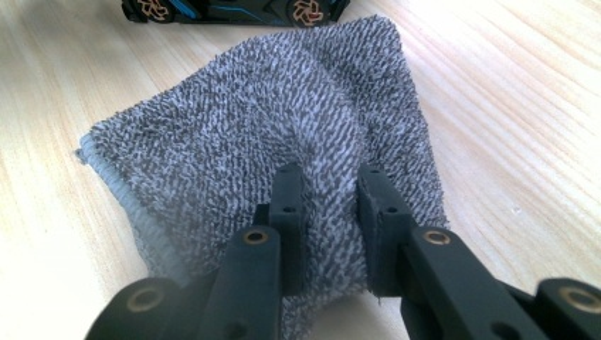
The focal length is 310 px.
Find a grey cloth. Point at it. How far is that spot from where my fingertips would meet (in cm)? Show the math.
Where the fingertips would meet: pixel (324, 187), depth: about 11.2 cm
Grey cloth: pixel (270, 128), depth: about 9.4 cm
Ahead = object depth - fingertip depth = 9.4 - 11.2 = -1.8 cm
Right of the fingertips: about -1.8 cm
Down from the fingertips: about -1.9 cm
Straight-line distance = sqrt(ahead^2 + right^2 + down^2) = sqrt((-1.8)^2 + (-1.8)^2 + (-1.9)^2) = 3.2 cm
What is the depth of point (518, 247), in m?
0.120
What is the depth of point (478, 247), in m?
0.121
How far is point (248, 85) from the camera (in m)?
0.100
